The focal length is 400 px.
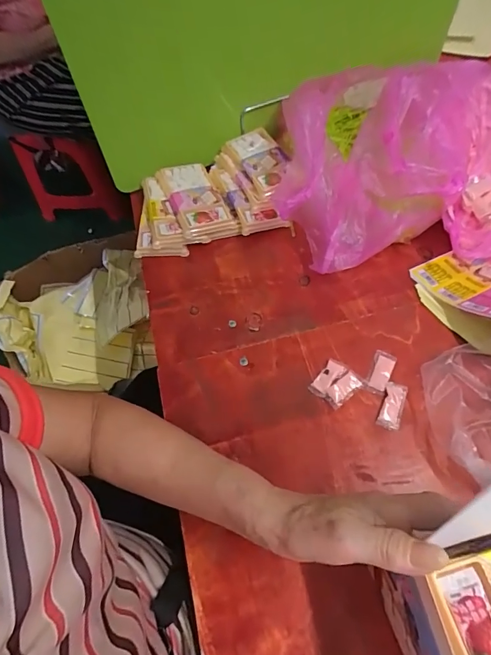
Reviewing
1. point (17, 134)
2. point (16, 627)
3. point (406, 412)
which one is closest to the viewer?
point (16, 627)

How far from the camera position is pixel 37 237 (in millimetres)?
1661

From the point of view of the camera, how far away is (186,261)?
0.588 meters

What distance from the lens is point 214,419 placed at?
468mm

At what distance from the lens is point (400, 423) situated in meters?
0.448

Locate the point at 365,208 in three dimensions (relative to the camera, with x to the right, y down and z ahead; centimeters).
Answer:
(16.4, -16.2, 54.3)

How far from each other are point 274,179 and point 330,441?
380mm

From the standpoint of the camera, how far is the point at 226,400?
1.552 ft

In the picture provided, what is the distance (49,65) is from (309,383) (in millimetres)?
1220

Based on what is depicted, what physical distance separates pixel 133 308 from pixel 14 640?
826 mm

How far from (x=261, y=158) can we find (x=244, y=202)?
0.242ft

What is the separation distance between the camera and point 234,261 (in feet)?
1.902

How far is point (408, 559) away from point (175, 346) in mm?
362

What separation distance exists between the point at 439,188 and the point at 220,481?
441 mm

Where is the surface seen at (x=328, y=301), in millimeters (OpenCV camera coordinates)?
(111, -35, 532)

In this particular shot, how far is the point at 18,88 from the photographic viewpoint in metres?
1.148

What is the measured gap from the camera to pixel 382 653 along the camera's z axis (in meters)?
0.347

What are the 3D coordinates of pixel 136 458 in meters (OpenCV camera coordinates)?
(-0.092, 0.110, 0.335)

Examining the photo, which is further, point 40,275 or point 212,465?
point 40,275

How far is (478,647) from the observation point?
0.243 m

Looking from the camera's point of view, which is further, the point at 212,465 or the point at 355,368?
the point at 355,368

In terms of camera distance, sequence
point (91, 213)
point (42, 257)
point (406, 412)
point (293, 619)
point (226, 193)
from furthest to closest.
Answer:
point (91, 213), point (42, 257), point (226, 193), point (406, 412), point (293, 619)

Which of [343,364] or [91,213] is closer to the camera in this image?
[343,364]
